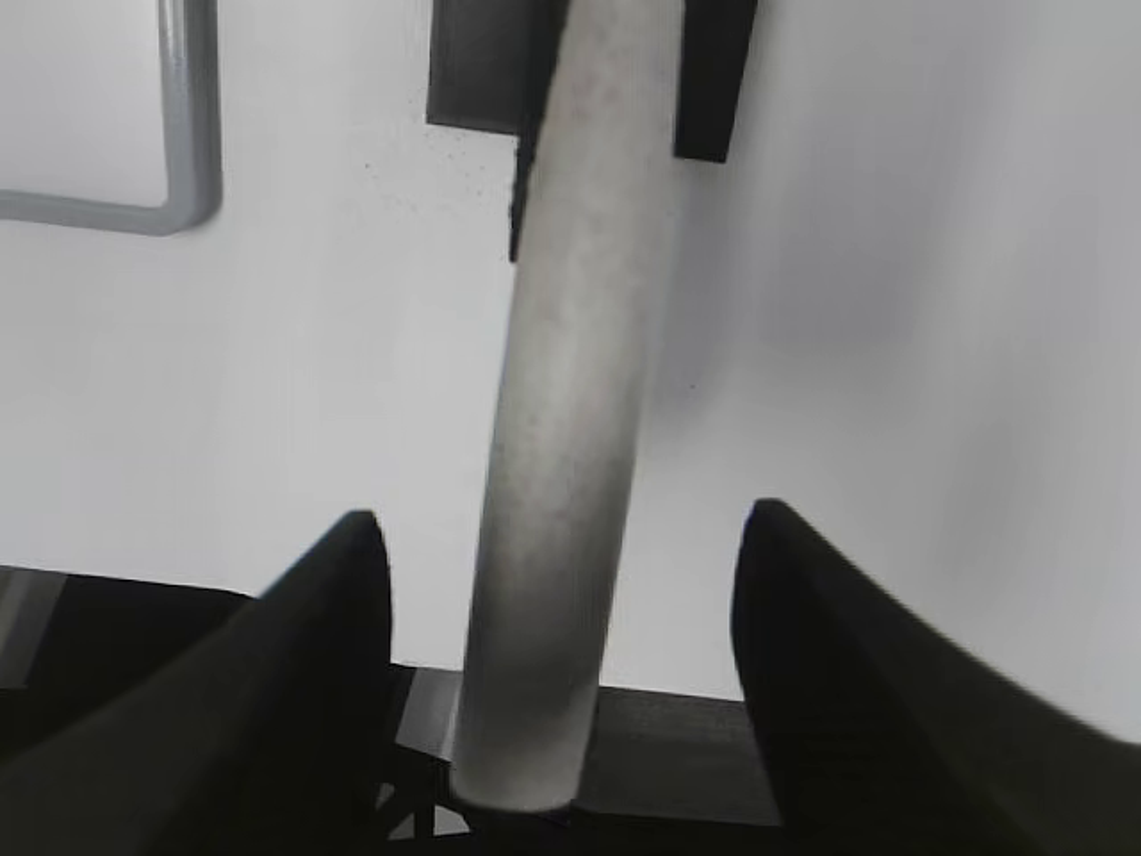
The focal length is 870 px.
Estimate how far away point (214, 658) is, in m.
0.082
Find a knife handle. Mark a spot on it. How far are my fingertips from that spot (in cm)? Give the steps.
Where the fingertips would meet: pixel (565, 578), depth ~ 12.1 cm
Knife handle: pixel (571, 409), depth ~ 10.2 cm
Ahead = object depth - fingertip depth = 10.2 - 12.1 = -1.9 cm
Right of the fingertips ~ 0.1 cm
Down from the fingertips ~ -2.4 cm
Total distance = sqrt(ahead**2 + right**2 + down**2) = sqrt((-1.9)**2 + 0.1**2 + (-2.4)**2) = 3.1 cm
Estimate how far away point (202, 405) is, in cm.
26.2
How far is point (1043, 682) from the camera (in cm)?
31.0
